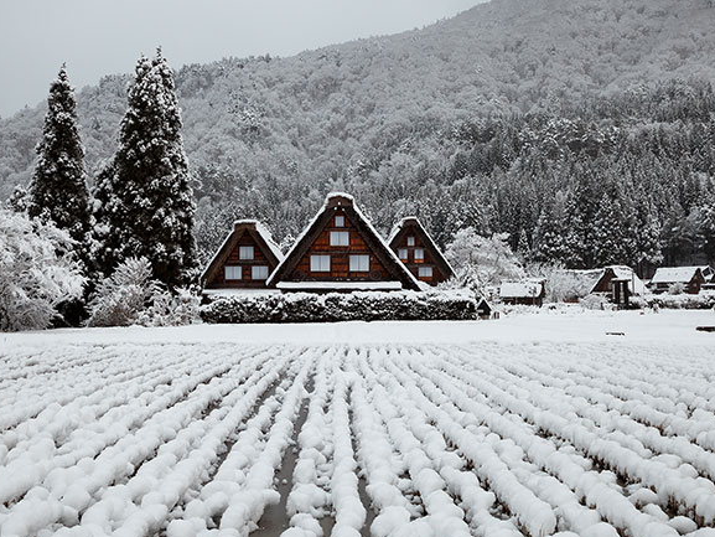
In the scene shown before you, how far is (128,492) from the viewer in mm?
3492

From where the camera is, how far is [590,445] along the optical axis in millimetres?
4680

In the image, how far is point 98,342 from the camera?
14.6m

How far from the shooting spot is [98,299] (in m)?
23.1

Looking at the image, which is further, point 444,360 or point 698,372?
point 444,360

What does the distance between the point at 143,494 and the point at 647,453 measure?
3584 mm

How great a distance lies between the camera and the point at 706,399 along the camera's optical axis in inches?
262

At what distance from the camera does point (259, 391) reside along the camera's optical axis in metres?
7.57

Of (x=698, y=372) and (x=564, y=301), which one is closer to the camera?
(x=698, y=372)

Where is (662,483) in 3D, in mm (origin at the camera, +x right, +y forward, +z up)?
(1906, 3792, -1342)

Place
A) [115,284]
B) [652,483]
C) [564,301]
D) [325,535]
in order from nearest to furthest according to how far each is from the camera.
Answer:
[325,535] < [652,483] < [115,284] < [564,301]

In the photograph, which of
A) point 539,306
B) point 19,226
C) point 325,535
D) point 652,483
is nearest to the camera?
point 325,535

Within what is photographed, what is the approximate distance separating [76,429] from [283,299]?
62.3ft

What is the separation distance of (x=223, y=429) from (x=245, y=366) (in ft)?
16.3

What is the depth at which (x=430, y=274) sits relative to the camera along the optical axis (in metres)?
48.6

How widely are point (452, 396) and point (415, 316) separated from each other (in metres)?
18.1

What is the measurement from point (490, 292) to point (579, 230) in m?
33.8

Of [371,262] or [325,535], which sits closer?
[325,535]

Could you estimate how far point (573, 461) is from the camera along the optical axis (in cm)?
428

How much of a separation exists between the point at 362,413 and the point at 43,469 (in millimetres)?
3006

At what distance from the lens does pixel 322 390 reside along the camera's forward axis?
25.3ft

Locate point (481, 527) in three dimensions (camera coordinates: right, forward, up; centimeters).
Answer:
(64, 308, -133)

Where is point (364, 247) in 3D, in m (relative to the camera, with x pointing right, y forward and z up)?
(0.39, 31.64, 1.11)
